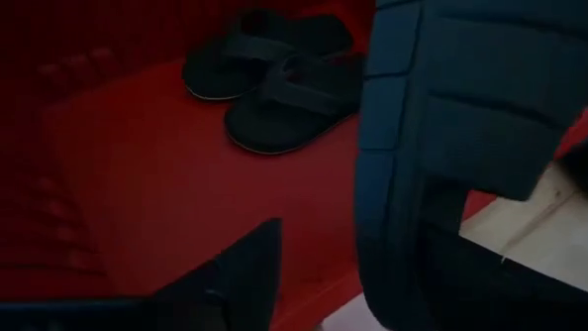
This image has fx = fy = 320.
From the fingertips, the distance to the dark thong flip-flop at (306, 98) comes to 15 inches.
